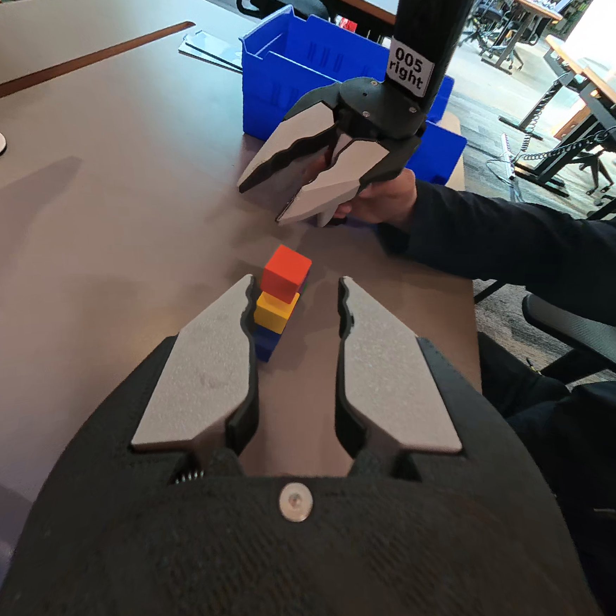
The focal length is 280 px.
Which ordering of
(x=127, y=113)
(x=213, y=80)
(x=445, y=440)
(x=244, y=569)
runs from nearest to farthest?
1. (x=244, y=569)
2. (x=445, y=440)
3. (x=127, y=113)
4. (x=213, y=80)

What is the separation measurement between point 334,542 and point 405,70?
0.941 ft

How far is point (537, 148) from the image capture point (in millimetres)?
3119

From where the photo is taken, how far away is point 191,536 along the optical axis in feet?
0.149

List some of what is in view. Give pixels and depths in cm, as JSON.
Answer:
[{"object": "yellow cube", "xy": [275, 312], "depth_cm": 19.6}, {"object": "grey table", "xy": [107, 222], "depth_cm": 25.4}, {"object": "blue cube", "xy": [266, 343], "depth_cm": 21.1}, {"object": "red cube", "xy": [286, 271], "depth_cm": 18.6}]

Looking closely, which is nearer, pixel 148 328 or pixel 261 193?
pixel 148 328

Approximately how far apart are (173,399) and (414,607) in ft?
0.199

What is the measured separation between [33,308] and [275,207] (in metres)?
0.239

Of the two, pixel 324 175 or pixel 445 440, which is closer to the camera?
pixel 445 440

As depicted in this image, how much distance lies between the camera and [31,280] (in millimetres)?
208

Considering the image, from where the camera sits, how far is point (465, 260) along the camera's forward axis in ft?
1.095

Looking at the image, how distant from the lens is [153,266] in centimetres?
24.5

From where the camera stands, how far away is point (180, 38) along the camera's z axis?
49.0 centimetres

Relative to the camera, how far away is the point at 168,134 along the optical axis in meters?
0.343

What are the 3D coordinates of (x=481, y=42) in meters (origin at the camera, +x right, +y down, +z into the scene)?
(2.932, -4.555, 4.862)

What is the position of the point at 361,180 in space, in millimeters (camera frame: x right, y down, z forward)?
(37, -91, 199)

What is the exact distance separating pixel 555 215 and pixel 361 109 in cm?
26.8

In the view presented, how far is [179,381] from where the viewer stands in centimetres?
7.6
